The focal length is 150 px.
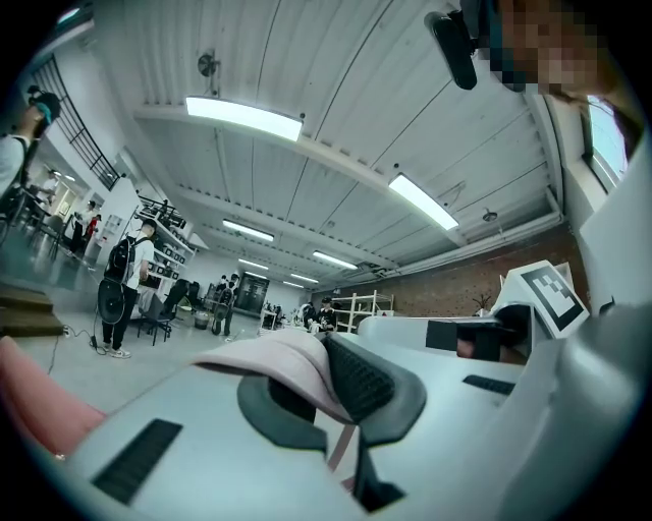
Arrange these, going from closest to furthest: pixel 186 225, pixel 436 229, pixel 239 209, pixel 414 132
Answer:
1. pixel 414 132
2. pixel 436 229
3. pixel 239 209
4. pixel 186 225

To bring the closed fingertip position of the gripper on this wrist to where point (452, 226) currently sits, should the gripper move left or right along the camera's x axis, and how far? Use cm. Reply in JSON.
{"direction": "right", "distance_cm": 187.1}

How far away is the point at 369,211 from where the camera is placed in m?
2.611

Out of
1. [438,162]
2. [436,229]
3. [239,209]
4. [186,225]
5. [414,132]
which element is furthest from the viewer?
[186,225]

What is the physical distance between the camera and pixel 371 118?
122.5 centimetres

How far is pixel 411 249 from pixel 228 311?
16.652 feet

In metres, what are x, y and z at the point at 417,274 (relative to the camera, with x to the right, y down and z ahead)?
(2.424, 0.484, 3.734)

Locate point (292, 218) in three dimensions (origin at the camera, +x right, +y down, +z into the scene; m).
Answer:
(-0.710, -0.826, 3.283)

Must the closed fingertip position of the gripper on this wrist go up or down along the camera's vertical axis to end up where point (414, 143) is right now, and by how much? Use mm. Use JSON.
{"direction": "up", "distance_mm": 1296}

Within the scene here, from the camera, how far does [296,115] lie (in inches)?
51.62

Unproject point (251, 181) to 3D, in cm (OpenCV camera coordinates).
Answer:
(-129.0, -129.5, 238.8)

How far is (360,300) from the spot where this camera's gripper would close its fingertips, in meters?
4.900

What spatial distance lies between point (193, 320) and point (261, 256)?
3.074 metres

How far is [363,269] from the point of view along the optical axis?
4.806 metres

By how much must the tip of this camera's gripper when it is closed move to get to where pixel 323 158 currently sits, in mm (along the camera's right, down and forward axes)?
(-31, -1176, 1490)

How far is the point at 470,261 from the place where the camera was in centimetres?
250.5

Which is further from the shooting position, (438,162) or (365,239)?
(365,239)

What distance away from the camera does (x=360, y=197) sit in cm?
236.9

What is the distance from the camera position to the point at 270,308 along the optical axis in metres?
5.125

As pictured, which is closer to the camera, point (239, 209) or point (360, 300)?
point (239, 209)

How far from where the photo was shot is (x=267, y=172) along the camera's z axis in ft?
7.124

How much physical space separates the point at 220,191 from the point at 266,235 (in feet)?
4.530

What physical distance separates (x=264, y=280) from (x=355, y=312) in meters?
3.489

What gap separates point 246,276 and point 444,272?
6.116 metres

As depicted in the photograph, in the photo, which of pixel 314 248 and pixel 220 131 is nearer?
pixel 220 131

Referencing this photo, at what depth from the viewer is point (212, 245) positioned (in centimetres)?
440.6

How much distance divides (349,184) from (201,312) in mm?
4894
